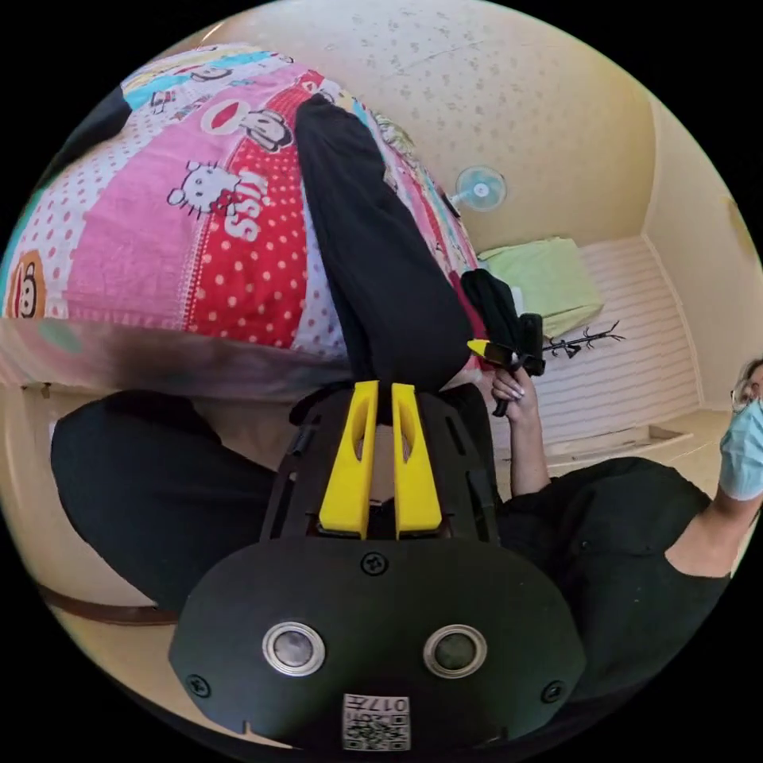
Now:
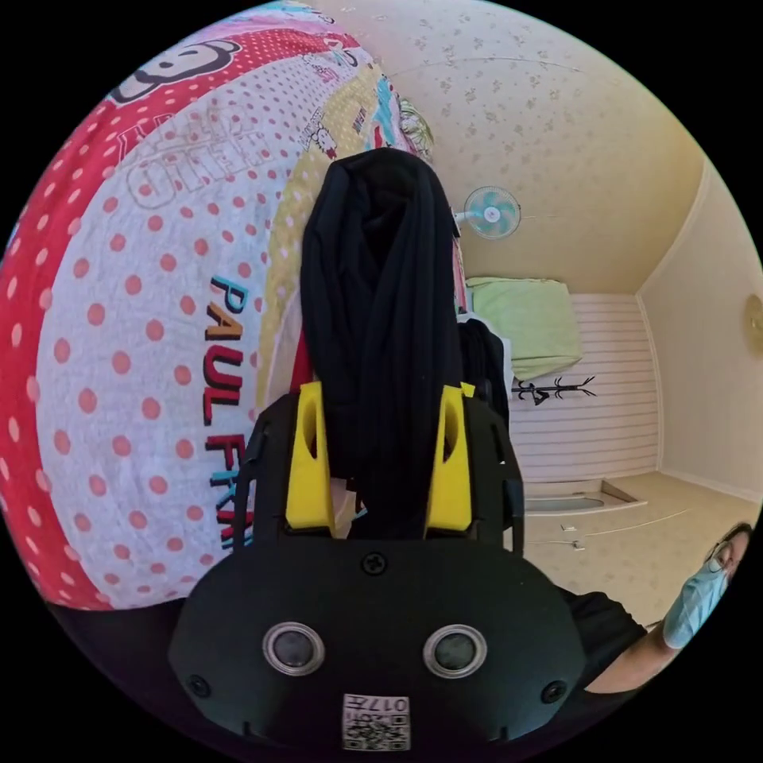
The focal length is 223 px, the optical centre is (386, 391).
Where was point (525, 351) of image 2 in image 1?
[549, 308]
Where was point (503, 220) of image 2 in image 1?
[493, 193]
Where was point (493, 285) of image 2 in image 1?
[505, 254]
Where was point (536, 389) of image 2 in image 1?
[567, 343]
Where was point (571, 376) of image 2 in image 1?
[598, 325]
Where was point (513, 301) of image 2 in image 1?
[526, 265]
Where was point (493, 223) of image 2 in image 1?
[484, 197]
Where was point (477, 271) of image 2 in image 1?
[486, 244]
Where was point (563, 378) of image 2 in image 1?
[591, 328]
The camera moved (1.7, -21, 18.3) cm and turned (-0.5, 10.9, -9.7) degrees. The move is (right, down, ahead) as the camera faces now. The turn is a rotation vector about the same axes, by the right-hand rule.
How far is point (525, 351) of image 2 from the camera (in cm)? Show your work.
Match in image 1: (549, 308)
Lens distortion: too large to triangulate
Depth ≈ 202.9 cm
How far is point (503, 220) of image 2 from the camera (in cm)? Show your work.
Match in image 1: (493, 193)
Lens distortion: too large to triangulate
Depth ≈ 110.3 cm
